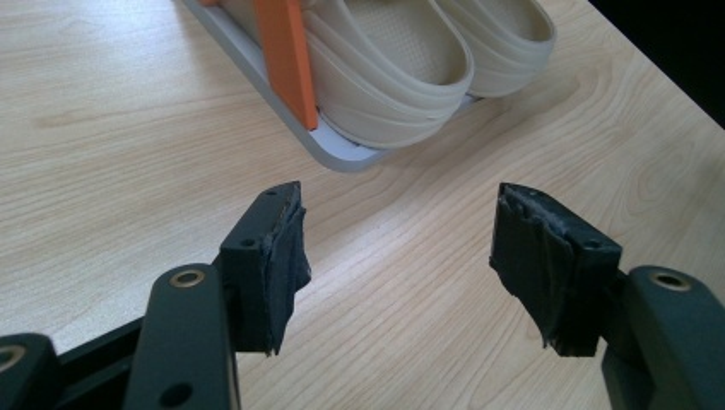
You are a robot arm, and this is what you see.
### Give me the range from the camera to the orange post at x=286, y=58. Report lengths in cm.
19.3 cm.

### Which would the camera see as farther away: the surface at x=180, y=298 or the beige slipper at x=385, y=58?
The beige slipper at x=385, y=58.

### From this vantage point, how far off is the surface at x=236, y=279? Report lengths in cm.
7.3 cm.

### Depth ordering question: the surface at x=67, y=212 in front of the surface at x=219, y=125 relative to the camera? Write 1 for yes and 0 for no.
1

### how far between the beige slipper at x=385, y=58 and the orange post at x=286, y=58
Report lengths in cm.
5.2 cm.

